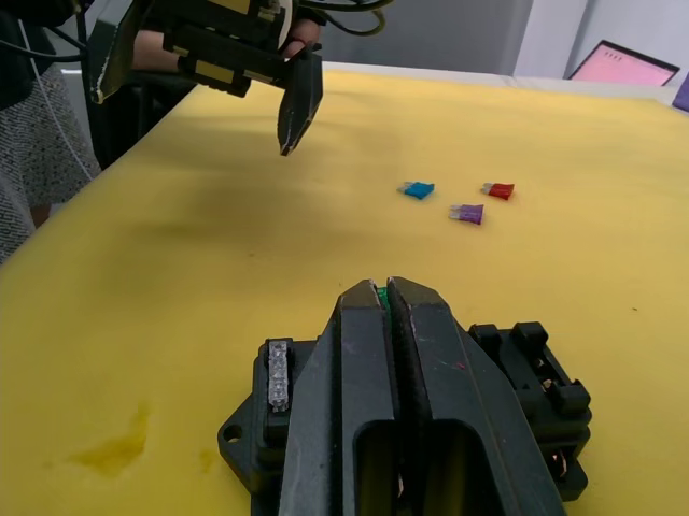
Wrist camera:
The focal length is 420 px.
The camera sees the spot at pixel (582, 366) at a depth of 0.16 m.
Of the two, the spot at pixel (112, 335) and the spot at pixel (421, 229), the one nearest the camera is the spot at pixel (112, 335).
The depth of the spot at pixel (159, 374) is 0.14 m.
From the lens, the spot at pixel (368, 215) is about 0.24 m away.
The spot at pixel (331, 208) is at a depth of 0.24 m.
